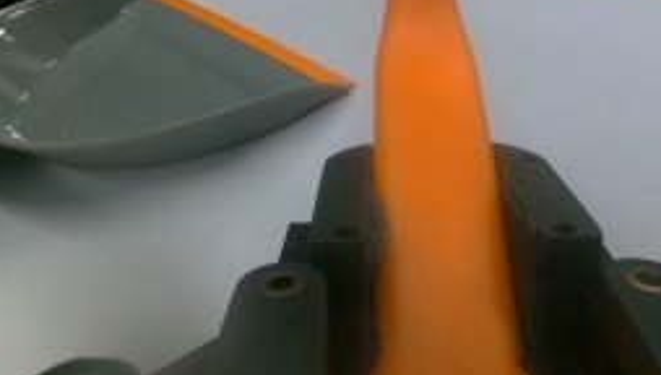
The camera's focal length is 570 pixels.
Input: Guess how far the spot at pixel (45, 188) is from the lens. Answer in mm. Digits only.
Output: 255
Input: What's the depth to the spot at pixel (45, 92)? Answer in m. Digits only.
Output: 0.304
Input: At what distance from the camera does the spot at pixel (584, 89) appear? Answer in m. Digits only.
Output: 0.258
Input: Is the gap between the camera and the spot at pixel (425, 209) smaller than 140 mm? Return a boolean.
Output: true
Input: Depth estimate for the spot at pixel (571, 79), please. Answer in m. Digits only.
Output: 0.265
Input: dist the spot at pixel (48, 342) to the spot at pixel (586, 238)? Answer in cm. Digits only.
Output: 18.6
